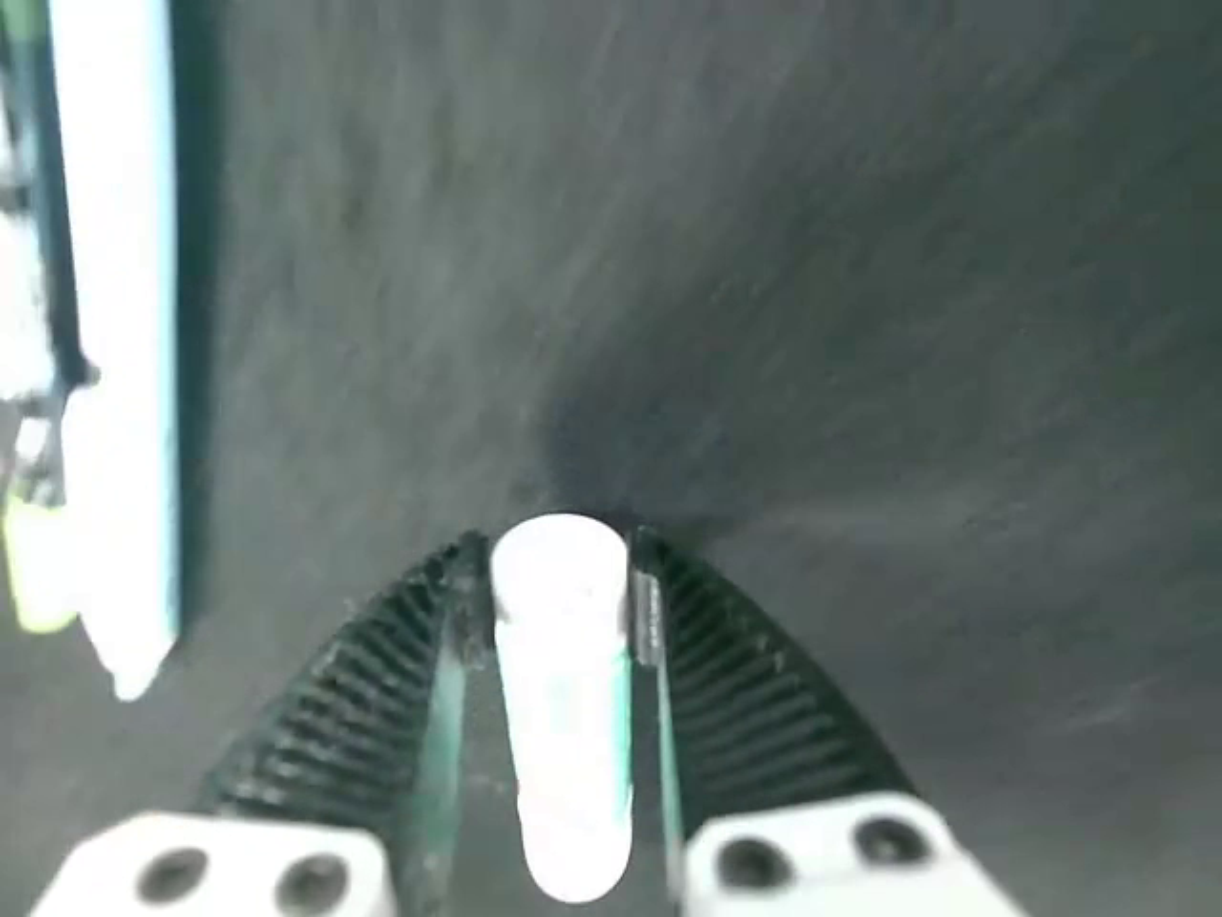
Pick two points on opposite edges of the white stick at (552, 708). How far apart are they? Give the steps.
Actual span: about 1.9 cm
Endpoints: (507, 709), (631, 707)
Apparent span = sqrt((631 - 507)^2 + (709 - 707)^2) = 124 px
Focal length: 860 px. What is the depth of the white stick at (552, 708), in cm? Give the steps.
Depth = focal length * actual span / apparent span = 860 * 1.9 / 124 = 13.2 cm
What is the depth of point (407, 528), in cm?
13.7
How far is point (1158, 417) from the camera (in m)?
0.113
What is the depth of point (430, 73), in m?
0.097
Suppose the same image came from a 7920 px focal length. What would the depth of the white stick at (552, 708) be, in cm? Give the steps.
Depth = focal length * actual span / apparent span = 7920 * 1.9 / 124 = 121.4 cm
